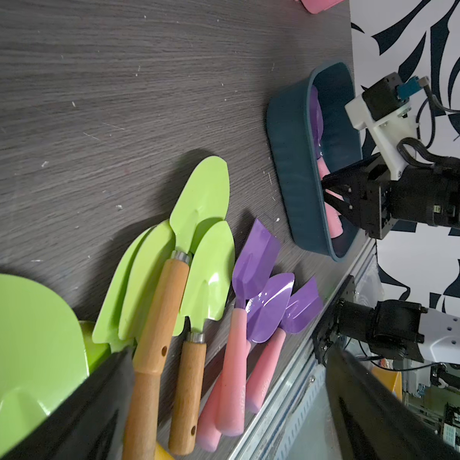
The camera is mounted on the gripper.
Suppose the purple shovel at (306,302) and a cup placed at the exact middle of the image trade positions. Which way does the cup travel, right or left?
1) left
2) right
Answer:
2)
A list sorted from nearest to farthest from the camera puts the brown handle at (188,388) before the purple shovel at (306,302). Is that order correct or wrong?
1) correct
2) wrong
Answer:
1)
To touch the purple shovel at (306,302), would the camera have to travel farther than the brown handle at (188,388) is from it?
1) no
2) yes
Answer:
2)
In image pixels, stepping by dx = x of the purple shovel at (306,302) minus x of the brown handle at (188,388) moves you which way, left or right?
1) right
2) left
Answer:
1)
